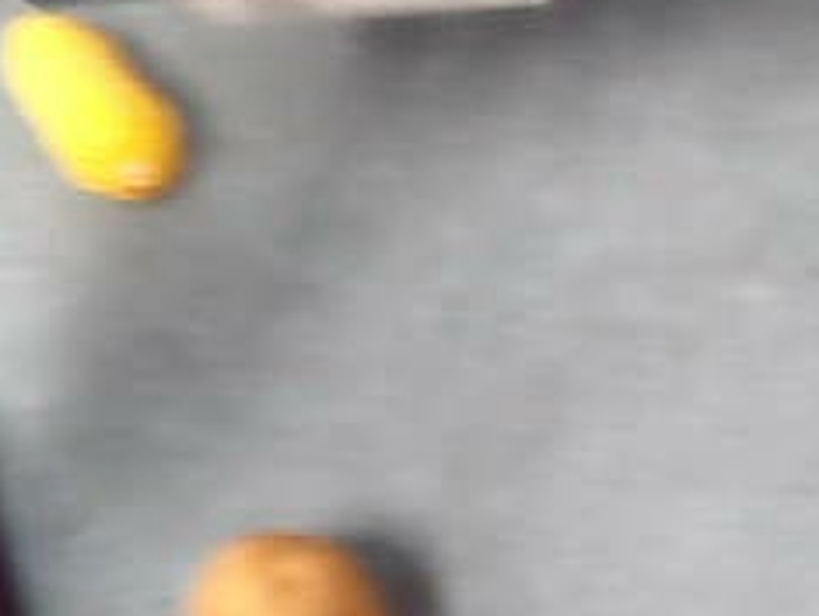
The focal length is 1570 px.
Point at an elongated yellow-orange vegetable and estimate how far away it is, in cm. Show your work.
Pixel: (99, 113)
Edges: (42, 150), (134, 64)
Apparent size = sqrt((134 - 42)^2 + (150 - 64)^2) = 126 px
Actual size ≈ 5.4 cm
Depth = focal length * actual size / apparent size = 1570 * 5.4 / 126 = 67.3 cm
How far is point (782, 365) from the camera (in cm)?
50.6
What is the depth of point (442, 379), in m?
0.570
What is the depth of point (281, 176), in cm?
65.1
